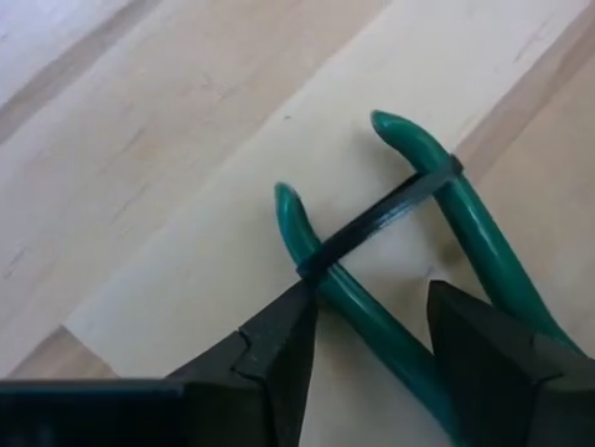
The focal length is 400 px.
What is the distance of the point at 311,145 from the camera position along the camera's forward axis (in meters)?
0.12

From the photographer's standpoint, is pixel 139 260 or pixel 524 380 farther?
pixel 139 260

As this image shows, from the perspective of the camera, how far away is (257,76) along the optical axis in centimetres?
11.6

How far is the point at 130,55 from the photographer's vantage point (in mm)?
116

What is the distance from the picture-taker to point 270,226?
0.11 m

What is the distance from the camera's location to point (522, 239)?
0.11m

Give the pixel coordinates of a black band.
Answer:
[370, 220]

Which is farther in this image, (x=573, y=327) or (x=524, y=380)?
(x=573, y=327)

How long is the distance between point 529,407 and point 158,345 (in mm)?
90

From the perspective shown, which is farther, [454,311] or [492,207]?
[492,207]

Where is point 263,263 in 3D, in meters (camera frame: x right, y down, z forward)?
(-0.009, 0.011, 0.113)

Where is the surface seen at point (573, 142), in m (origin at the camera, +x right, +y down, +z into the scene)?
(0.086, -0.025, 0.117)

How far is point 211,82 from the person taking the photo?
0.12 m

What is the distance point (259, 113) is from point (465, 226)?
0.06 metres

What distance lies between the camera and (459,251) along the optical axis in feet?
0.36

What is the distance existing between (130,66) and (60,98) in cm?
2.1

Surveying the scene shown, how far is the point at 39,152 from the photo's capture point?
114 mm

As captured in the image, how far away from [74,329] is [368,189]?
0.09m
